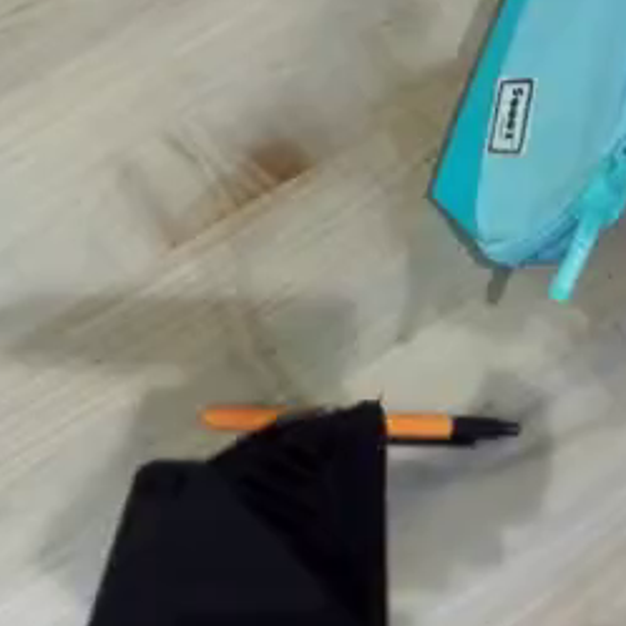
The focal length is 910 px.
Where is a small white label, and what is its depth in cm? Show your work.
Position in the image: (511, 109)
Edge pixels: (506, 151), (517, 79)
Size in pixels = √((517 - 506)² + (151 - 79)²) = 73 px
Real size ≈ 3.1 cm
Depth = focal length · real size / size in pixels = 910 · 3.1 / 73 = 38.6 cm
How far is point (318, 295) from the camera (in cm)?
42.0
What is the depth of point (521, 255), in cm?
40.5
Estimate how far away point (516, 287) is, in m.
0.443
